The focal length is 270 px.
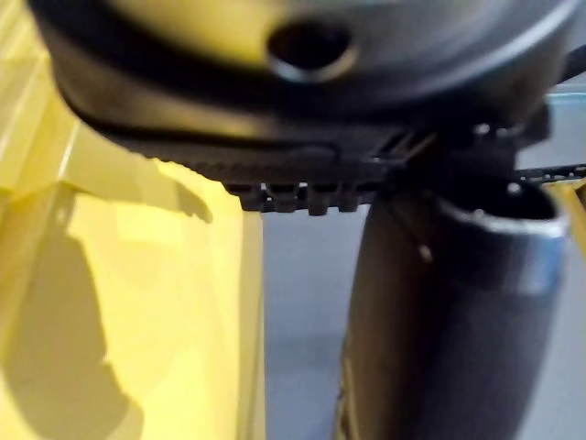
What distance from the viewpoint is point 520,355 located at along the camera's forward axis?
5.0 cm

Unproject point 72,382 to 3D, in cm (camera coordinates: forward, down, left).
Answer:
(9.3, 5.1, 8.0)

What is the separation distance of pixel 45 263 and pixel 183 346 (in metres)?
0.086

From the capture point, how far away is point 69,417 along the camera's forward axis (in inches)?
3.50

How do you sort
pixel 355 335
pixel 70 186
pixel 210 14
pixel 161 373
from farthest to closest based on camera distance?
1. pixel 161 373
2. pixel 70 186
3. pixel 355 335
4. pixel 210 14

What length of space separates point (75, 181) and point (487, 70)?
0.130 m

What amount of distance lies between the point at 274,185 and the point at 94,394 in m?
0.102

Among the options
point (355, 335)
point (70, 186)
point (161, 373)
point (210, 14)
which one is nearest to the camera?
point (210, 14)

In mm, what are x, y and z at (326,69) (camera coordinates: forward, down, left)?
(45, -27, -3)

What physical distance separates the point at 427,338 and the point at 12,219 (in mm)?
120

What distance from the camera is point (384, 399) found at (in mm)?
64

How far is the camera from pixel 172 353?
144 millimetres

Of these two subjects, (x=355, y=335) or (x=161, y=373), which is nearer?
(x=355, y=335)

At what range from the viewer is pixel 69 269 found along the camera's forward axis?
0.096 meters

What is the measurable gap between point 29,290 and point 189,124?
81mm

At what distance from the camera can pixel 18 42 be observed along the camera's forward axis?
0.090 m

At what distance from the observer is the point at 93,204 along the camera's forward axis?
0.349 ft

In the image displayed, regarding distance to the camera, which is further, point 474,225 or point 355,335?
point 355,335

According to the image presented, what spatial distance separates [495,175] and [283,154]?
0.042 meters

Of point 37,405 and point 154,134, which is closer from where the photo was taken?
point 154,134

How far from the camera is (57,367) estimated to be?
0.291 ft

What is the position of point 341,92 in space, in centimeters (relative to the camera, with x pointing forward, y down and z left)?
(4.6, -2.4, -0.6)

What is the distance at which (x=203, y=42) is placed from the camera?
0.041m
